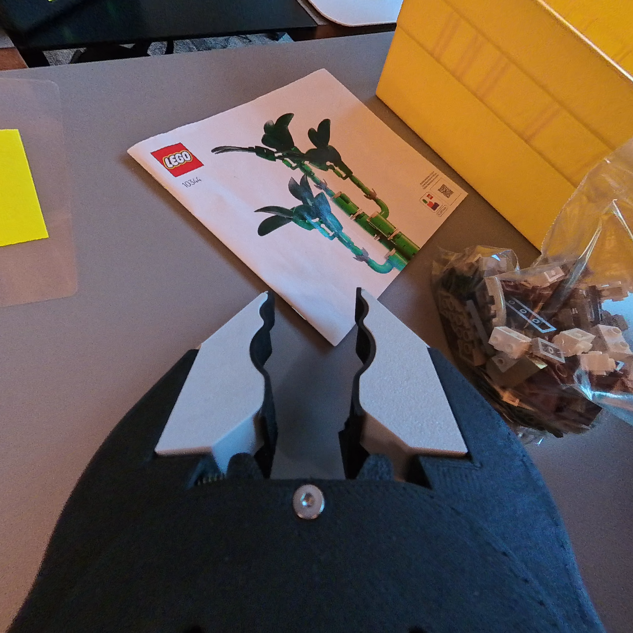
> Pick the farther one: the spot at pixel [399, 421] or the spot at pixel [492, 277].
The spot at pixel [492, 277].
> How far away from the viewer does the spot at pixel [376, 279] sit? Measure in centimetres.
18.2 centimeters.
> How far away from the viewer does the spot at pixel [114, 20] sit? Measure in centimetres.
20.2 centimeters.
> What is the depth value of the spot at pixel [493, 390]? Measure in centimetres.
15.7 centimeters.
